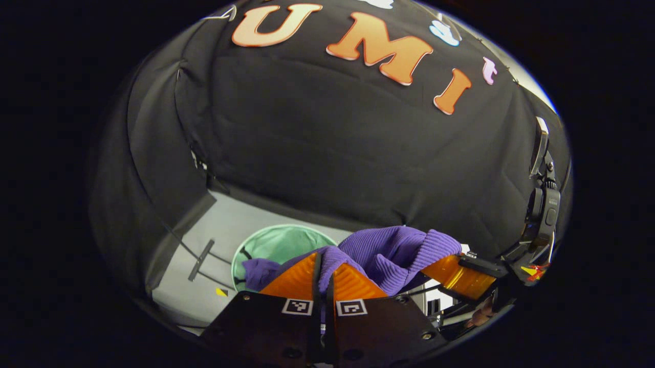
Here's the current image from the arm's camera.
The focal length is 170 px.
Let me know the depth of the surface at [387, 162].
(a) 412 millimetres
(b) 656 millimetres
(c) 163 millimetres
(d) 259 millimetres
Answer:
(b)
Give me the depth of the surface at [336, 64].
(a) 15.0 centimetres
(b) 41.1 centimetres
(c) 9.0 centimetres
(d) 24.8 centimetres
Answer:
(b)
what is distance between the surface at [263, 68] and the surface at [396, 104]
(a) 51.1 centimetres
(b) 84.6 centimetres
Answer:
(a)
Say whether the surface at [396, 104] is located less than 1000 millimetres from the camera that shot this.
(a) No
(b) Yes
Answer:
(b)
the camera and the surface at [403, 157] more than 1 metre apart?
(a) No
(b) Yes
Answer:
(a)
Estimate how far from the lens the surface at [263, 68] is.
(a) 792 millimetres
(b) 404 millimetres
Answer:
(b)
